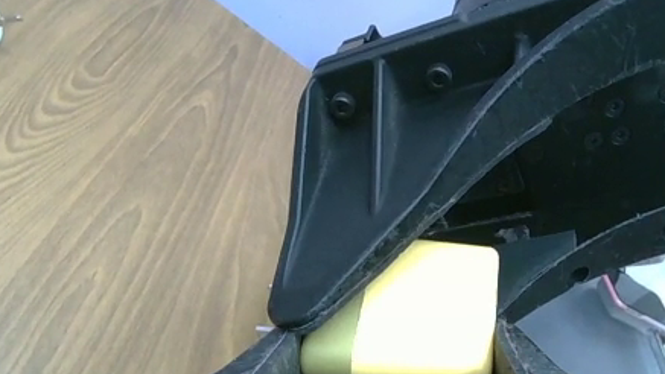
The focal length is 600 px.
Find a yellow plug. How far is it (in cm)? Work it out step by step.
Position in the image: (407, 350)
Edge pixels: (328, 320), (494, 334)
Size in pixels = sqrt((494 - 328)^2 + (334 - 320)^2) = 167 px
Actual size ≈ 3.8 cm
Depth = focal length * actual size / size in pixels = 600 * 3.8 / 167 = 13.7 cm
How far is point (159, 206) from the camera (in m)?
0.40
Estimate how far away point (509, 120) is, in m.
0.14
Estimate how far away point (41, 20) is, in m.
0.43
